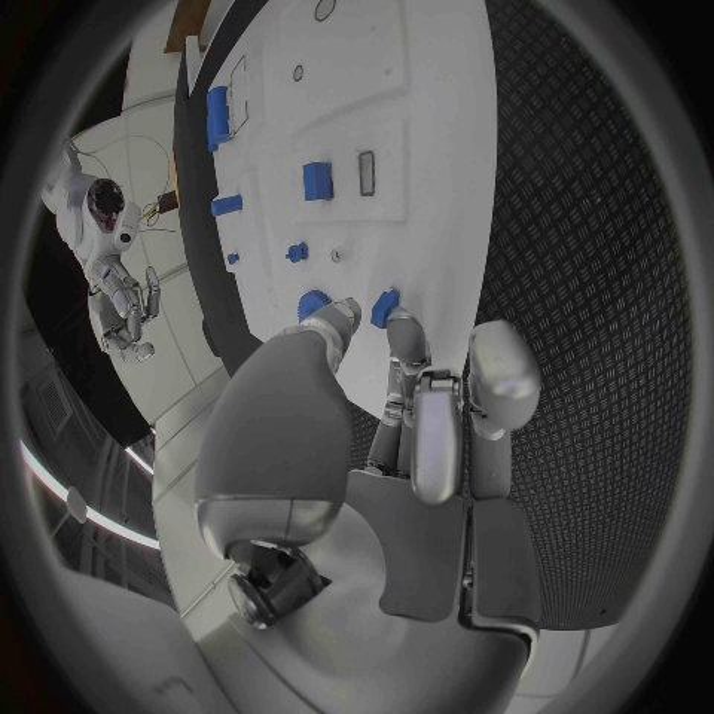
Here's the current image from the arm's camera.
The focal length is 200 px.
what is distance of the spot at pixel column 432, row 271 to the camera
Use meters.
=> 0.123
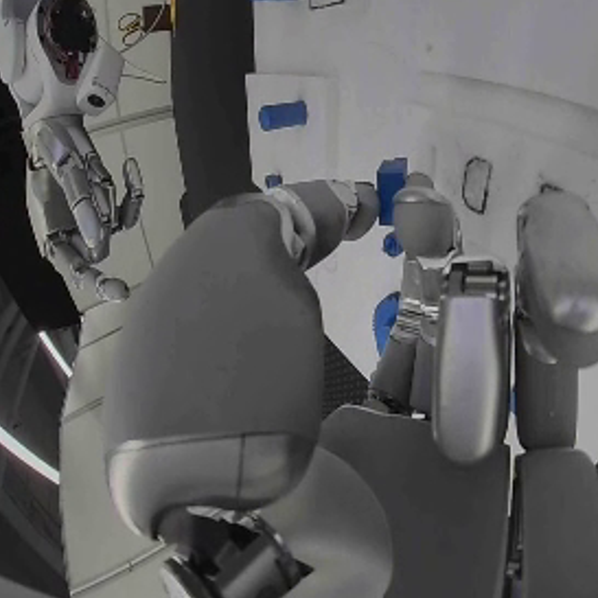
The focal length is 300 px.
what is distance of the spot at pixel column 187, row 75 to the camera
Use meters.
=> 0.627
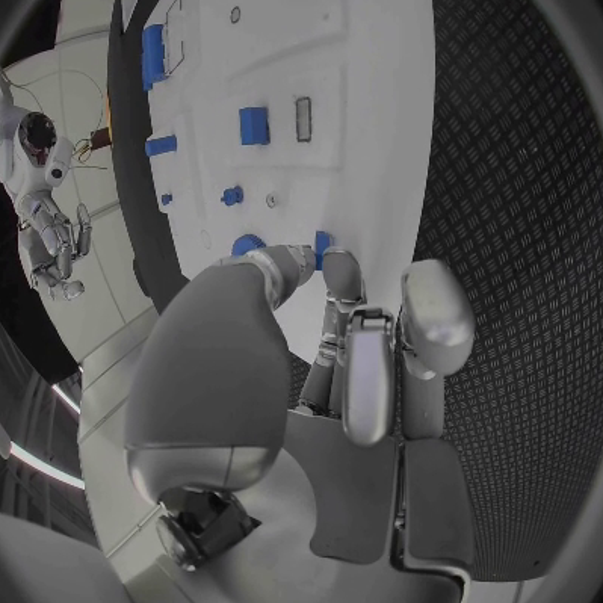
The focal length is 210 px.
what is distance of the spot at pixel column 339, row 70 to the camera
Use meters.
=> 0.088
